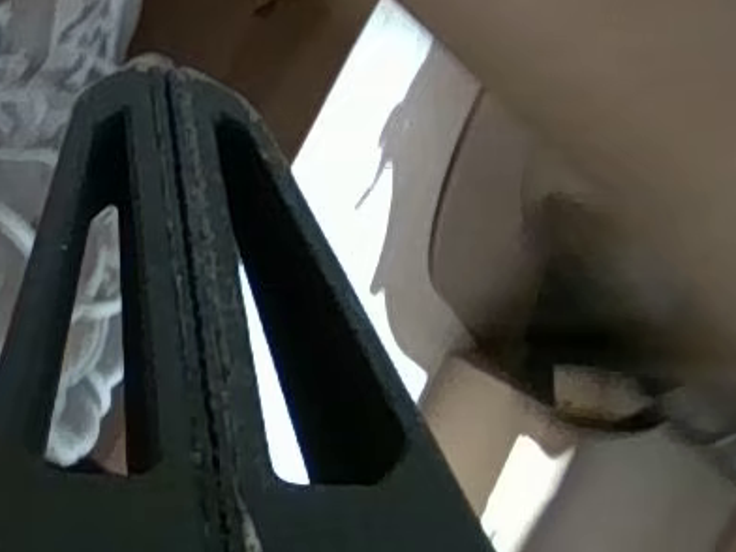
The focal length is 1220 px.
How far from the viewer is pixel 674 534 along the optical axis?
4.826 ft

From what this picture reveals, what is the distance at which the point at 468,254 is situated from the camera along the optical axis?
1.166 m

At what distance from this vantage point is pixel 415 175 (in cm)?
97.7

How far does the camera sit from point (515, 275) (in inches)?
51.50

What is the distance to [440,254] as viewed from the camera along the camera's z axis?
1102mm

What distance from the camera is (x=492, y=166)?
3.625 ft
